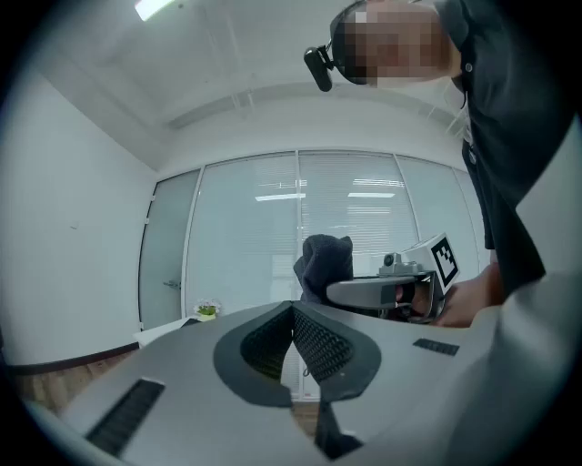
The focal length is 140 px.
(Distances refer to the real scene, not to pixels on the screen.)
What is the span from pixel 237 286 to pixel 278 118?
187.7 centimetres

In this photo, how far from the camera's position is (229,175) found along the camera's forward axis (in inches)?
49.69

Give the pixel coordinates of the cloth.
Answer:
(325, 262)

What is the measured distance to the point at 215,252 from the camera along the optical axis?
109.6 cm

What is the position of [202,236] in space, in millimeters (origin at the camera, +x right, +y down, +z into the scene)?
(-817, 9, 1147)

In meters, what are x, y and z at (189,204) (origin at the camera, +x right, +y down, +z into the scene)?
(-1.069, -0.328, 1.249)

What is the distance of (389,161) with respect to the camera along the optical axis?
1088mm

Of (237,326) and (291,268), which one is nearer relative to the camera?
(237,326)

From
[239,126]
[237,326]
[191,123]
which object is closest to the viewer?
[237,326]

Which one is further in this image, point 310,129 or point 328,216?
point 310,129

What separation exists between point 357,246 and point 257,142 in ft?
4.689

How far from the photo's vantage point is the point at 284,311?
90mm

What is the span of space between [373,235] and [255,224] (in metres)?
0.932

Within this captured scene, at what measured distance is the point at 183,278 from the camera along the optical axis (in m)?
1.056

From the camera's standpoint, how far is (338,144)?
3.904ft

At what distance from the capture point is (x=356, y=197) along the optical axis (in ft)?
3.440

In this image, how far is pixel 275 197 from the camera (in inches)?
44.74

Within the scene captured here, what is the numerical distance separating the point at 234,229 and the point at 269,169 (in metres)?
0.644
